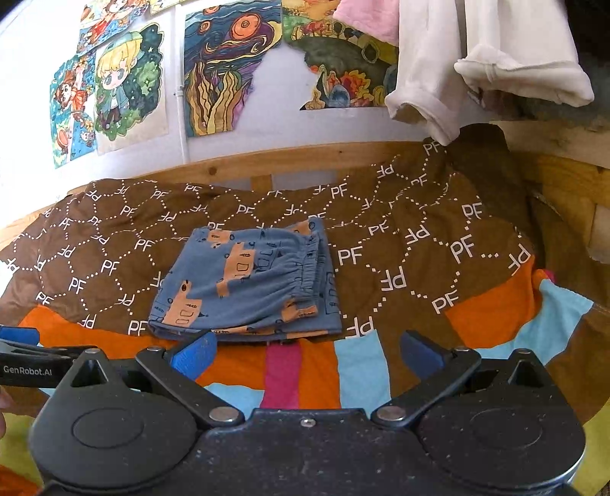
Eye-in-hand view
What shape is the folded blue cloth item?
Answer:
Roughly rectangular
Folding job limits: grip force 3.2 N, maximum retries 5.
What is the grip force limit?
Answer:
3.2 N
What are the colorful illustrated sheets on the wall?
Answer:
Pictures or posters
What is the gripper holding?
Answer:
Nothing
What distance is the spot at (254,369) from the camera at?
Answer:
approximately 267 millimeters
what depth is the spot at (301,374) at
Answer:
approximately 236 millimeters
